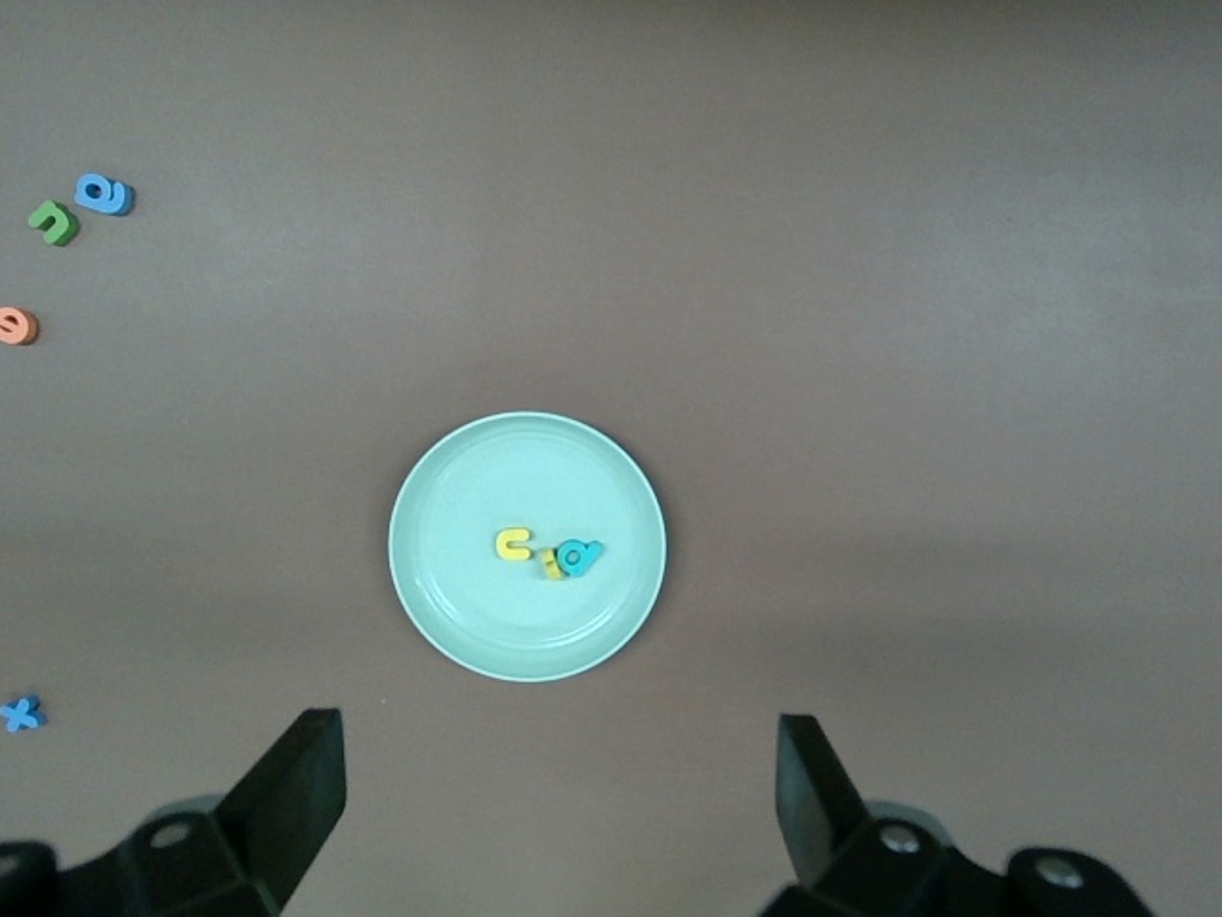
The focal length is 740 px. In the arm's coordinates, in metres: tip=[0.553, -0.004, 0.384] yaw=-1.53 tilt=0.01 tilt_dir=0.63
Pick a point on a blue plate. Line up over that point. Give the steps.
Blue plate: at (541, 472)
Going straight down, the gripper lands at: (599, 487)
Offset right in the image ≈ -0.043 m
Offset up in the image ≈ 0.012 m
Image right, in the arm's axes = (cos(yaw), sin(yaw)) = (cos(-1.53), sin(-1.53)) = (0.041, -0.999)
Image up, in the arm's axes = (-sin(yaw), cos(yaw)) = (0.999, 0.041)
Move = offset right · image right + offset up · image up = -0.043 · (0.041, -0.999) + 0.012 · (0.999, 0.041) = (0.010, 0.043) m
Goal = tip + move = (0.553, -0.004) + (0.010, 0.043) = (0.563, 0.039) m
Length of the move = √(0.010² + 0.043²) = 0.044 m
Lined up before the move (within 0.02 m)? 0.044 ≥ 0.02, so no
